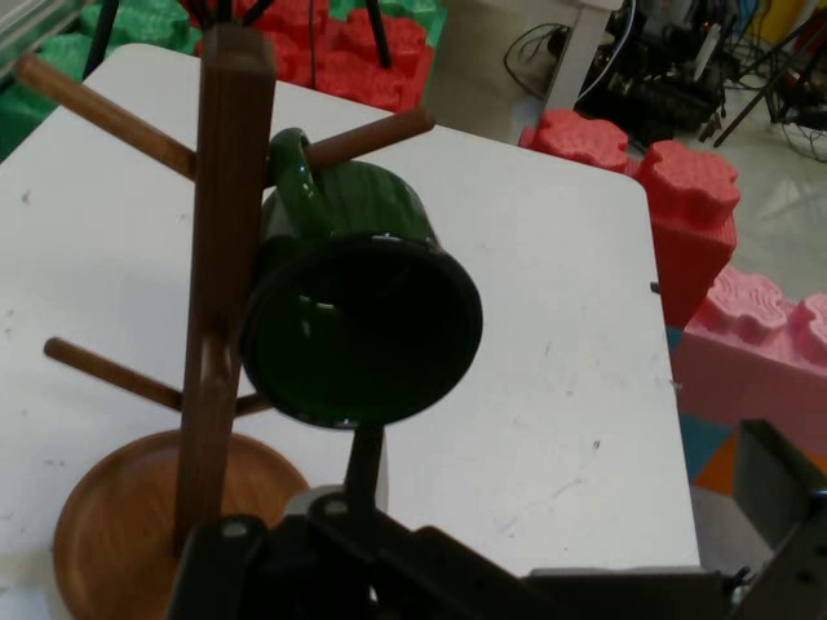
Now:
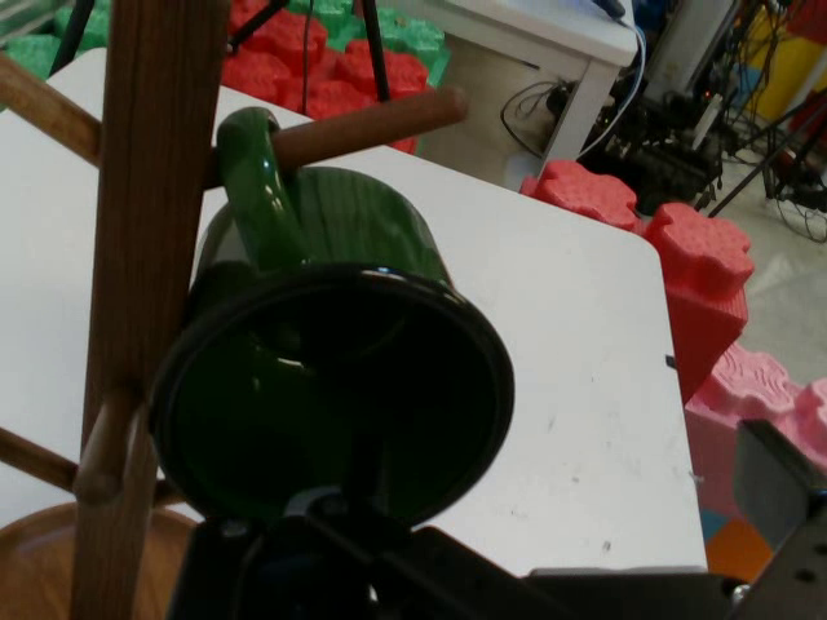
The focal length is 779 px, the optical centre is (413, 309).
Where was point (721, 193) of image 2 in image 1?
[726, 120]
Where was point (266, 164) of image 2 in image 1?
[302, 169]
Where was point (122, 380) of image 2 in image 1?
[214, 323]
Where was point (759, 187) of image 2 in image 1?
[763, 112]
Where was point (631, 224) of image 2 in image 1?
[622, 164]
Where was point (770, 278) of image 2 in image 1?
[777, 201]
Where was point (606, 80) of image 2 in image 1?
[599, 24]
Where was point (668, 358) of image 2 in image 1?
[653, 284]
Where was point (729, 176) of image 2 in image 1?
[734, 103]
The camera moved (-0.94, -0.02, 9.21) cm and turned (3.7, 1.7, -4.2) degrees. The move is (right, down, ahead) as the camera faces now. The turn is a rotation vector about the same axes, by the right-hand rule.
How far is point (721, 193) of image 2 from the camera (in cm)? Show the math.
Match in image 1: (726, 120)
Lens distortion: small
Without the rotation = (726, 120) rotated by (-3.7, -1.7, 4.2) degrees = (707, 196)
Parallax in x = 707 - 721 = -14 px
Pixels from centre = 707 - 413 = 294 px
Depth = (focal length * move right - pixels from centre * move ahead) / parallax = (779 * (-0.94) - 294 * 9.21) / (-14) = (-732.26 - 2707.74) / (-14) = -3440 / (-14) = 245.7 cm
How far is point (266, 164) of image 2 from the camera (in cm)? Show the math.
Match in image 1: (302, 169)
Lens distortion: small
Without the rotation = (302, 169) rotated by (-3.7, -1.7, 4.2) degrees = (288, 211)
Parallax in y = 211 - 164 = 47 px
Pixels from centre = 211 - 309 = -98 px
Depth = (focal length * move down - pixels from centre * move ahead) / parallax = (779 * (-0.02) - (-98) * 9.21) / 47 = (-15.58 - (-902.58)) / 47 = 887 / 47 = 18.9 cm
